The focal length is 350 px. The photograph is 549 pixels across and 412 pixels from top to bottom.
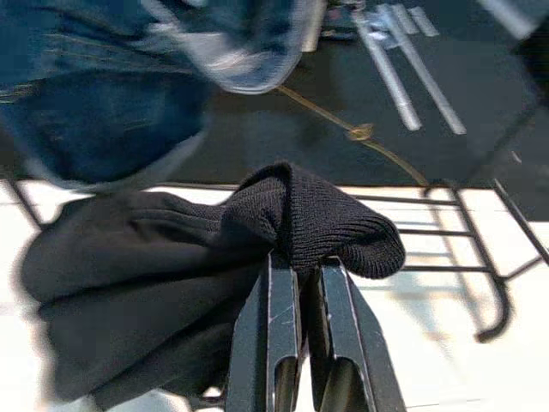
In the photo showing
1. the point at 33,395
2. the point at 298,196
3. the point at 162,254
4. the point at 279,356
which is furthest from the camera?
the point at 33,395

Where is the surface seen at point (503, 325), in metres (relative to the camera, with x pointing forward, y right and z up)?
(0.868, 0.558, -0.296)

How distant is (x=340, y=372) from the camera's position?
0.218 ft

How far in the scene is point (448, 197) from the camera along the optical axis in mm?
1164

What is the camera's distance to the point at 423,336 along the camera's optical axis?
34.40 inches

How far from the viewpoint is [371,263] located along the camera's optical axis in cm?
9.8

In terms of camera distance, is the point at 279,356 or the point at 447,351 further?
the point at 447,351

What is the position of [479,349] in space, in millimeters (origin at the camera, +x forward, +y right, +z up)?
(890, 509, -365)

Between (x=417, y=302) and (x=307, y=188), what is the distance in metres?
0.945

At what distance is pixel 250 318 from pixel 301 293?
0.017m

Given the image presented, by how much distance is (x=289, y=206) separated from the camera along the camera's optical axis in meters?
0.094

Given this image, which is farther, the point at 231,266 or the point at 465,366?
the point at 465,366

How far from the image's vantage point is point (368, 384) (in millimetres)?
63

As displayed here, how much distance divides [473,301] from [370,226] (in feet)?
3.477

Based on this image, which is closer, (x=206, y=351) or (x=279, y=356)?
(x=279, y=356)

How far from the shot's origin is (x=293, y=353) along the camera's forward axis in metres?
0.066

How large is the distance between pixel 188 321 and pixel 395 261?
7.2cm

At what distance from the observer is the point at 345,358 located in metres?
0.066

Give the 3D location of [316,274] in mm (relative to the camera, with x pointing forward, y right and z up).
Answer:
(86, 9, -17)

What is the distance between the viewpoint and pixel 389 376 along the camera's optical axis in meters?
0.065

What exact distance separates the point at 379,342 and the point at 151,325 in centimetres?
8.8

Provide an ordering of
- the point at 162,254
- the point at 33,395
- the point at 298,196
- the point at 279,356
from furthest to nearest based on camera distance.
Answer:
1. the point at 33,395
2. the point at 162,254
3. the point at 298,196
4. the point at 279,356
